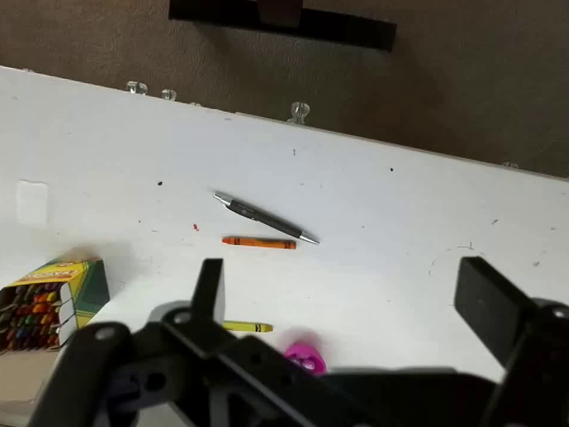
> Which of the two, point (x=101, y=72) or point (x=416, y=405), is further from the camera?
point (x=101, y=72)
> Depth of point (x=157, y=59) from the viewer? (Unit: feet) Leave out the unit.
4.6
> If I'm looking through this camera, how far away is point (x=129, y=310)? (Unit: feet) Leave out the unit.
1.8
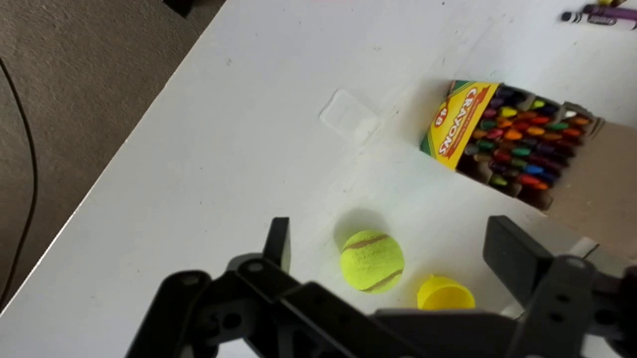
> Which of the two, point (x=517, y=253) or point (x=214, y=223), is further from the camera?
point (x=214, y=223)
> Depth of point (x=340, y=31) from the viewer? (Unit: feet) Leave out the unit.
1.1
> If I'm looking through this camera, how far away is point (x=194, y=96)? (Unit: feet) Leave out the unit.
1.1
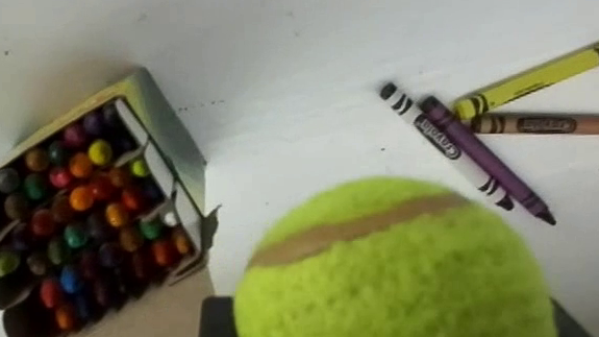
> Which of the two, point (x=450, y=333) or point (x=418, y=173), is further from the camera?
point (x=418, y=173)
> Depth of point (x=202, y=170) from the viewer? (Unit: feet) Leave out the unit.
1.2
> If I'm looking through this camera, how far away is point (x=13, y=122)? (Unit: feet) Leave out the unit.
1.2
